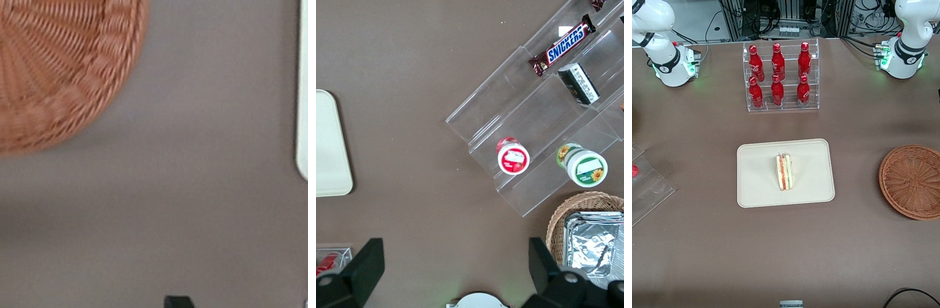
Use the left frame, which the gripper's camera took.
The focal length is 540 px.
- the surface at (155, 239) range from camera: 63 cm.
- 3D distance between the surface at (148, 273) and the surface at (231, 147): 17 cm.
- the surface at (255, 208) depth: 64 cm.
- distance camera to the surface at (231, 147): 62 cm.
- range to the surface at (162, 59): 58 cm.
- depth at the surface at (47, 89): 54 cm.
